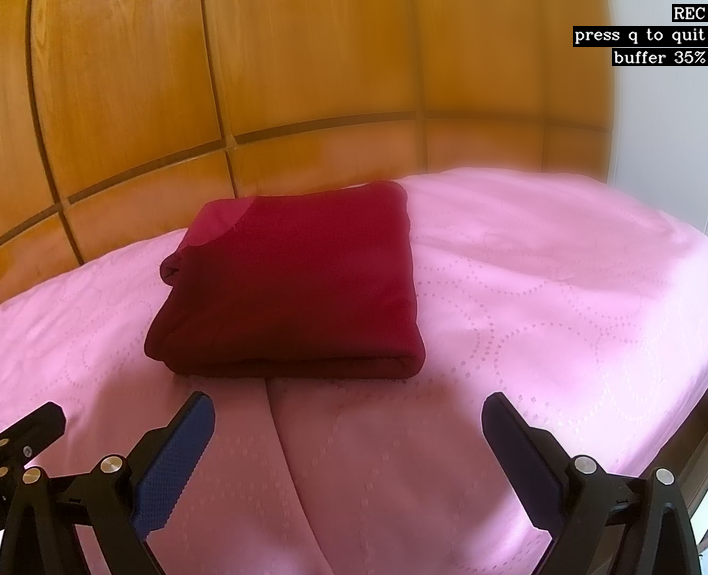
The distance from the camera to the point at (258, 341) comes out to 22.0 cm.
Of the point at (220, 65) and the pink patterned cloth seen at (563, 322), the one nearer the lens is the pink patterned cloth seen at (563, 322).
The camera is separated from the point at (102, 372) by 24.9 cm.
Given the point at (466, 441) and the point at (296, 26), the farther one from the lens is the point at (296, 26).
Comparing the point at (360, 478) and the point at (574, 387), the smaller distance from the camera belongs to the point at (360, 478).
